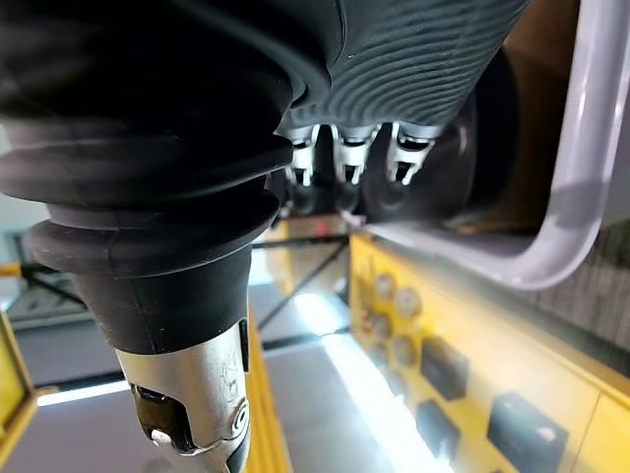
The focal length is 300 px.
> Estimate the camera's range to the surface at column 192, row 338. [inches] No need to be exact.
3 inches
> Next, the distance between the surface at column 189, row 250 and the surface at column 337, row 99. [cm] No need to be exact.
7 centimeters
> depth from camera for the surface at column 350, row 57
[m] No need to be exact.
0.08 meters
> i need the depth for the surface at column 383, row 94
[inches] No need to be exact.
4 inches
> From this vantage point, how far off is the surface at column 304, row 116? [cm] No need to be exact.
11 centimeters
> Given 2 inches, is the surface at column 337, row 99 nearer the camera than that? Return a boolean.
False
